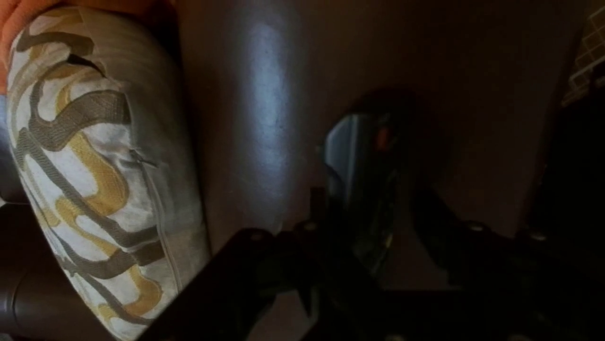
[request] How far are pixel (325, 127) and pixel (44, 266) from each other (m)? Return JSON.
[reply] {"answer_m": 0.611}
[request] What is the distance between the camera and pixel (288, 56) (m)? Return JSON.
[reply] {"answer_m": 0.197}
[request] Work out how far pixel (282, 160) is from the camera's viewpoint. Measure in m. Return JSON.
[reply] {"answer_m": 0.230}
